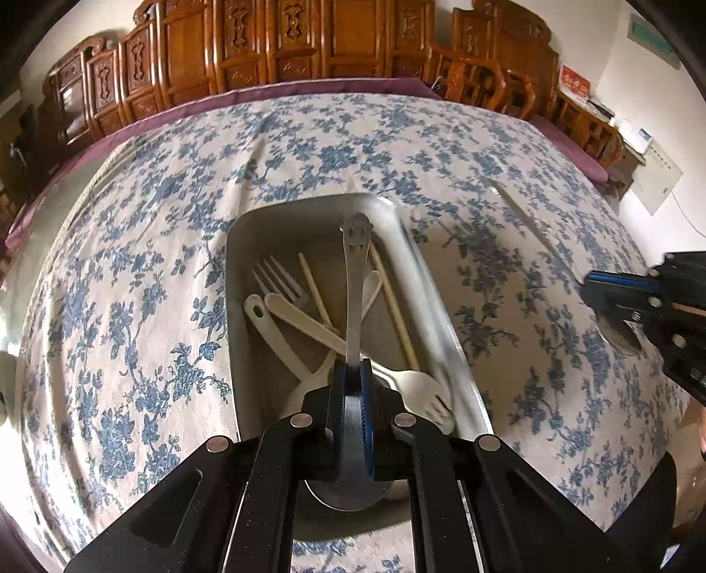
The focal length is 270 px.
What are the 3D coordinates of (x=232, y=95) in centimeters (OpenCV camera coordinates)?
(-45.4, -77.1, 73.3)

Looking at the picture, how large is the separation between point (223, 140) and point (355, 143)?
0.681 feet

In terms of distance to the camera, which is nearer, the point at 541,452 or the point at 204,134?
the point at 541,452

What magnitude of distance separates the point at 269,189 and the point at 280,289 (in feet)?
0.45

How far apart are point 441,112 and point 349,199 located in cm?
43.2

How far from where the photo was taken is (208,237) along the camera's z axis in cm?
23.4

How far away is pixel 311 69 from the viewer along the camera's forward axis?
0.81m

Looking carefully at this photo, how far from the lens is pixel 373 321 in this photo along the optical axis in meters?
0.20

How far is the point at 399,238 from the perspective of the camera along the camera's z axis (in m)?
0.19

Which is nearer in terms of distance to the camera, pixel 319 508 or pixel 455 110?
pixel 319 508

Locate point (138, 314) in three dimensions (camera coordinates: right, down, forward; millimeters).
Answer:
(-194, 13, 190)

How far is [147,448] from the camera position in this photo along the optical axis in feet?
0.45

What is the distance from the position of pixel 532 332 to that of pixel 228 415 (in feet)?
0.84

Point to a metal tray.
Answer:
(309, 205)

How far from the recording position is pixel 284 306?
0.19 meters

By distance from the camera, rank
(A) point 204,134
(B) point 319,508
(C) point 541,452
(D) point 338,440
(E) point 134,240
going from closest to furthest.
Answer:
(D) point 338,440 < (B) point 319,508 < (C) point 541,452 < (E) point 134,240 < (A) point 204,134

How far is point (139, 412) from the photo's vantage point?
0.492 ft

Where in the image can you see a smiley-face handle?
(354, 273)

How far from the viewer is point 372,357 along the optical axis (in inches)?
7.33
